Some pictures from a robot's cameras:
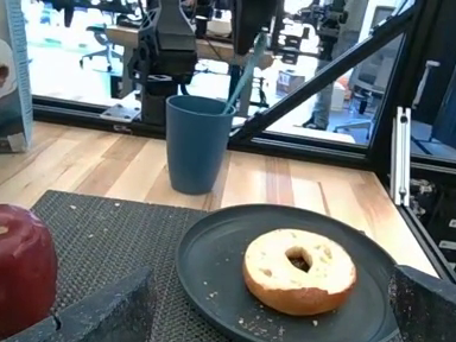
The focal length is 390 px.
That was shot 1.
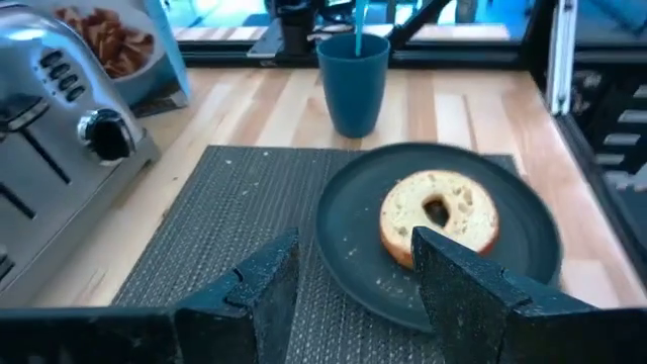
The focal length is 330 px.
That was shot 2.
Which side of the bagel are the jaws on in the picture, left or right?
Left.
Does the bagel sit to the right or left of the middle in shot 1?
Right.
